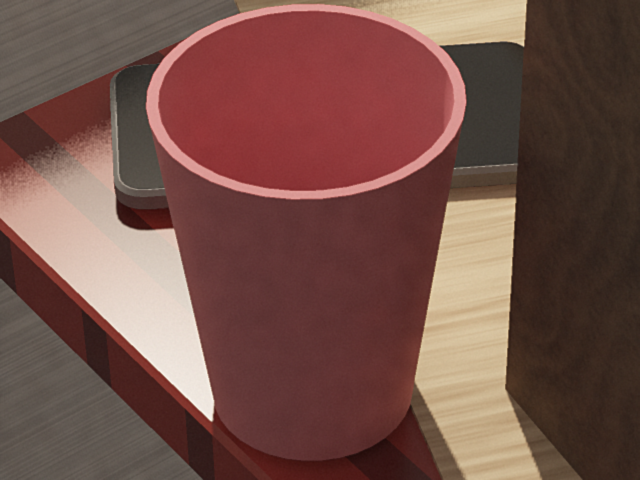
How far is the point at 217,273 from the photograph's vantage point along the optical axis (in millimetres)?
602

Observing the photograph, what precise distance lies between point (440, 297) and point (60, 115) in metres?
0.155

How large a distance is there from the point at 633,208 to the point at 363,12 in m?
0.106

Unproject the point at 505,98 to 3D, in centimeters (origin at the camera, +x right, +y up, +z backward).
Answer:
(6.1, 4.7, -76.0)

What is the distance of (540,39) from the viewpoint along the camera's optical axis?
0.579 m

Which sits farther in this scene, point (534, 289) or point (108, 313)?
point (108, 313)

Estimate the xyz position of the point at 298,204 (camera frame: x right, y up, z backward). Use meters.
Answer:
(-0.005, 0.009, -0.571)

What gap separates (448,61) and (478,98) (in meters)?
0.150

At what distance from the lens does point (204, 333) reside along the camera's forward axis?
2.077 ft

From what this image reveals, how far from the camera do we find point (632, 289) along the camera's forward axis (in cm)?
57.8

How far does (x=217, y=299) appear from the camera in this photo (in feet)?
2.005

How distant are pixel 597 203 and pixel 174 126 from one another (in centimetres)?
11.7

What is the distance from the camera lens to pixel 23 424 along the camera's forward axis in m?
1.236

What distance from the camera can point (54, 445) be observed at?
1.261 meters

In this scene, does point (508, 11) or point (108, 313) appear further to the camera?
point (508, 11)

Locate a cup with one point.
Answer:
(308, 262)

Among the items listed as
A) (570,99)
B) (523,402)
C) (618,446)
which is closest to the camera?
(570,99)

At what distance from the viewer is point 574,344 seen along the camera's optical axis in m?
0.618
